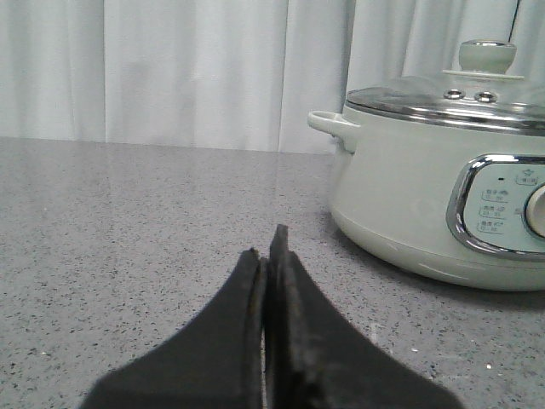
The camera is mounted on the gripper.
(1) To pick up the pale knob, how wide is it across? In centimetres, please. Roughly is fine.
Solution: Approximately 3 centimetres
